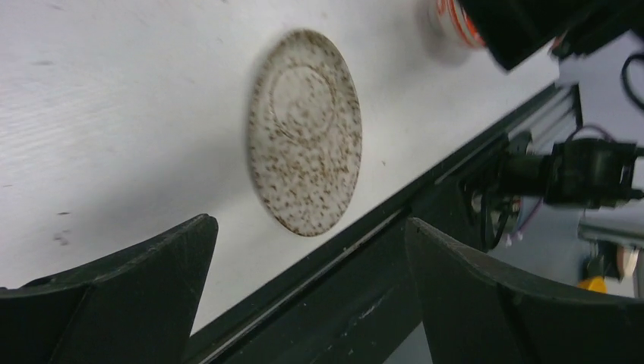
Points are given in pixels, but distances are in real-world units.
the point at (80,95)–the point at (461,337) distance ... 23.9 cm.
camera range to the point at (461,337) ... 8.8 cm.
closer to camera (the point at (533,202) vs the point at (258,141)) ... The point at (258,141).
